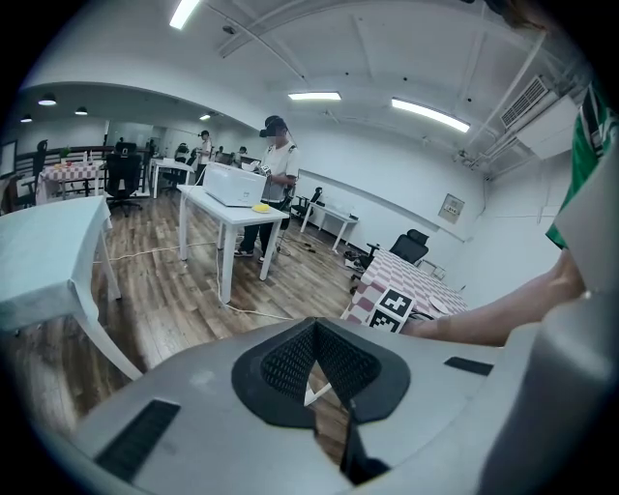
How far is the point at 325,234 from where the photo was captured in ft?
12.743

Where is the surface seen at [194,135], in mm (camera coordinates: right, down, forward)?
(-3756, -3541, 3217)

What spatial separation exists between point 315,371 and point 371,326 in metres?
0.902

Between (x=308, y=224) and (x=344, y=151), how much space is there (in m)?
2.207

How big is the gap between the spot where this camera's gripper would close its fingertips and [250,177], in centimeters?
105.0

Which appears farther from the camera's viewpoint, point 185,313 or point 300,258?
point 300,258

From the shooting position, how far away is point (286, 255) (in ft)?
7.066

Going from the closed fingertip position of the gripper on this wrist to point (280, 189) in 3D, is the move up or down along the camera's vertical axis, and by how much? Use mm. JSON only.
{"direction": "up", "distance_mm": 623}

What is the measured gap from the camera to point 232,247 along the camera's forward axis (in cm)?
88.3

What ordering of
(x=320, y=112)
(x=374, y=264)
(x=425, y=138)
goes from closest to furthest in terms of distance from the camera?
(x=374, y=264) → (x=425, y=138) → (x=320, y=112)

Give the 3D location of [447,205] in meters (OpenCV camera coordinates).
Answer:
(2.913, -0.895, 2.445)

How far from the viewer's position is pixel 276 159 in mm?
1251

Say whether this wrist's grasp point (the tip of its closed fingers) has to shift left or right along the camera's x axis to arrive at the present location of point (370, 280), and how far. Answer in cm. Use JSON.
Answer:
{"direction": "right", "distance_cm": 28.3}

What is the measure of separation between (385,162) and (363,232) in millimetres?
1745

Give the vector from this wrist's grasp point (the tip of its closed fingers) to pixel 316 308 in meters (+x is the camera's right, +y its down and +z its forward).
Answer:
(0.031, 0.571, 1.287)

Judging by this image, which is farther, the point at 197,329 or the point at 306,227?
the point at 306,227

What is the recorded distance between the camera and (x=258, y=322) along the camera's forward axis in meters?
1.034

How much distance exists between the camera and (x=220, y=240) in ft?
5.248

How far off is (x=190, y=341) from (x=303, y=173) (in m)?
4.302

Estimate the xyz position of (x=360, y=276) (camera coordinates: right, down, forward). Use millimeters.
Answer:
(760, 488, 2257)

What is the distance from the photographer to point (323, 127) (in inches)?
132.49

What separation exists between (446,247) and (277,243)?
3.593m

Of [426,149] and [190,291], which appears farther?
[426,149]

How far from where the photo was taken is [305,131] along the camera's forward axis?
362.9cm

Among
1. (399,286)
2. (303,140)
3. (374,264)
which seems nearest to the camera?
(399,286)

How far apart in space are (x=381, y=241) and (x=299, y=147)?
3.494m

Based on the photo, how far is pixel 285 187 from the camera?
55.08 inches
